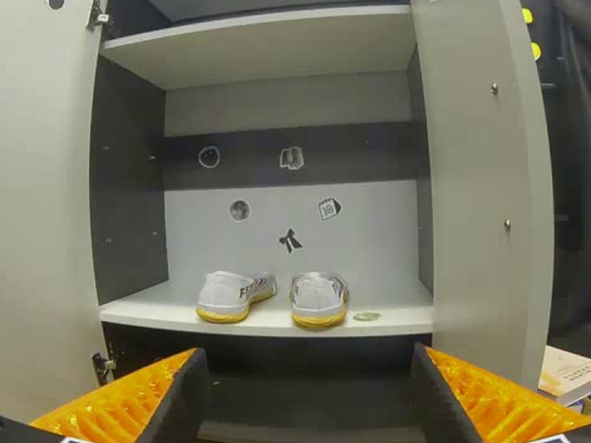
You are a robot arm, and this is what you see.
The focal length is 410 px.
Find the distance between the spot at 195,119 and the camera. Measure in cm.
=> 74.9
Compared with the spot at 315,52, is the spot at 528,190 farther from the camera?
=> no
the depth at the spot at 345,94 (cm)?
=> 70.6
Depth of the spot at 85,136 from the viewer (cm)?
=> 48.9
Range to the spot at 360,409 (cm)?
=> 53.6
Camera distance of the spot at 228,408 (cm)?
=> 55.2
